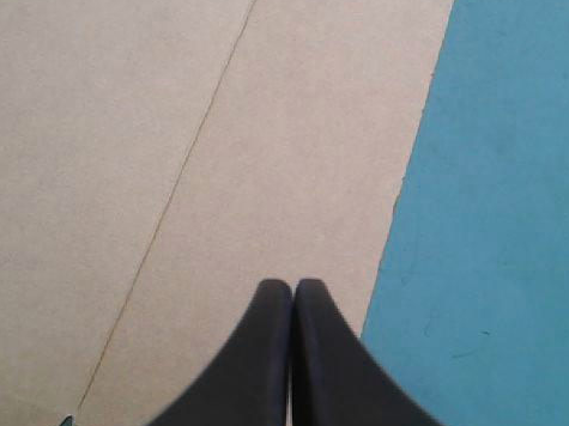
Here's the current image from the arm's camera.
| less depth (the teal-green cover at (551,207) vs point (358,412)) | point (358,412) |
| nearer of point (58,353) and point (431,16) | point (58,353) |
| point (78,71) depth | 266 mm |
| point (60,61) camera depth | 266 mm |
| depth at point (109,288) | 246 mm |
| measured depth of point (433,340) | 269 mm |
